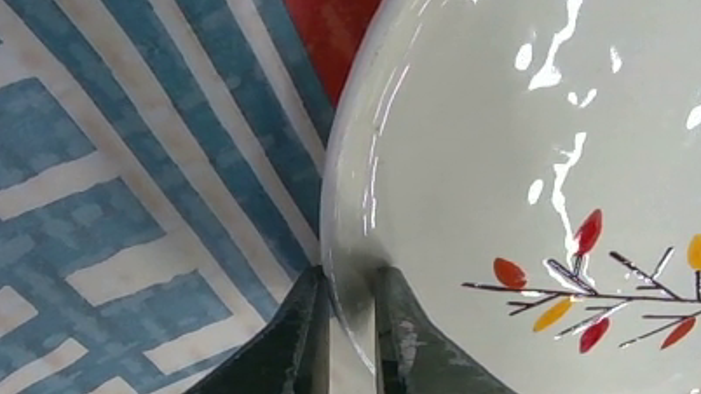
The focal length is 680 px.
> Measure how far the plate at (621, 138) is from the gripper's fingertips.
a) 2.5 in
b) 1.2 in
a)
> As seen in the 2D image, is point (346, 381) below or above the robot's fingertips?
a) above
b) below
b)
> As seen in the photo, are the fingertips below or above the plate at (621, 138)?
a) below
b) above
a)
